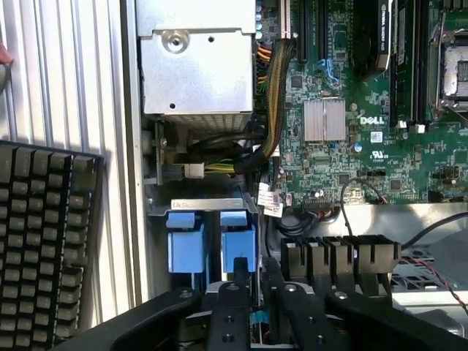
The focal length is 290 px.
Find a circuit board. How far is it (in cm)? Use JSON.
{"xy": [402, 161], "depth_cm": 31.9}
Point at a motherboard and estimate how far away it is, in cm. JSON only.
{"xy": [352, 126], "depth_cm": 31.4}
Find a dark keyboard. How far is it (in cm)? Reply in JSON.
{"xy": [49, 186], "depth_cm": 30.3}
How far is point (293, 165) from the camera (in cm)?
31.7
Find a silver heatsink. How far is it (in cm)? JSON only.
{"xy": [324, 118], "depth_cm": 30.7}
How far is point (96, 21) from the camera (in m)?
0.324
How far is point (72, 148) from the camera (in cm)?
33.4
